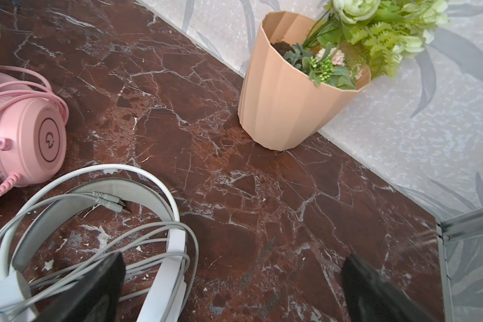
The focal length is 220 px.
The white headphones at (9, 301) is located 21.1 centimetres from the end effector's fingertips.
